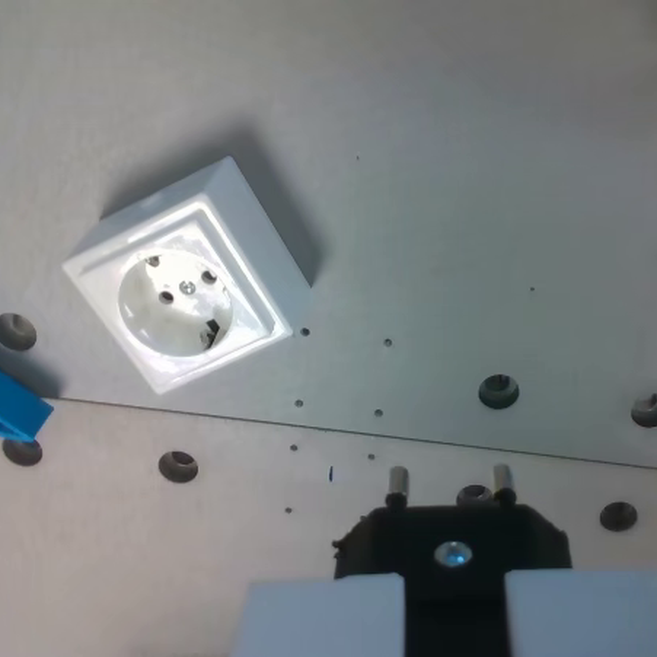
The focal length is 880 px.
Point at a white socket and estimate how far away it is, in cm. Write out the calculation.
Pixel: (162, 268)
Edge pixels: (110, 328), (275, 231)
Size in the image = √((275 − 110)² + (328 − 231)²) = 191 px
Real size ≈ 7.3 cm
Depth = focal length × real size ÷ size in the image = 880 × 7.3 ÷ 191 = 33.6 cm
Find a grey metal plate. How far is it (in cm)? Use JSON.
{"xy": [503, 188], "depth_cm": 35.5}
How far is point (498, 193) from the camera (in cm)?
35.5
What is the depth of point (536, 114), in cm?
34.2
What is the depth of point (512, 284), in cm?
37.4
